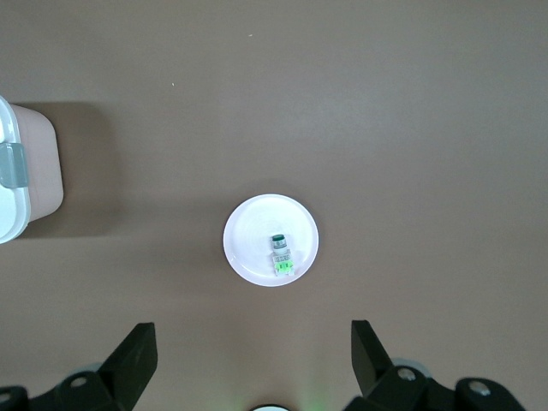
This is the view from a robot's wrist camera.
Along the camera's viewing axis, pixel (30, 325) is 68.4 centimetres out.
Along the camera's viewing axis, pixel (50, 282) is 66.9 centimetres out.
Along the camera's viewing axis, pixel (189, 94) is 61.2 centimetres out.
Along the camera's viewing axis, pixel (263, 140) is 62.7 centimetres out.
